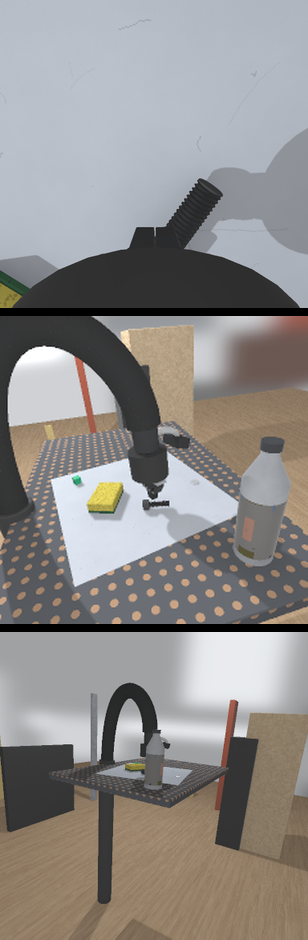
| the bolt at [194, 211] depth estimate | 12.4 cm |
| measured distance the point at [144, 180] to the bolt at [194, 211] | 3.4 cm |
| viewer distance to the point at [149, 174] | 13.7 cm |
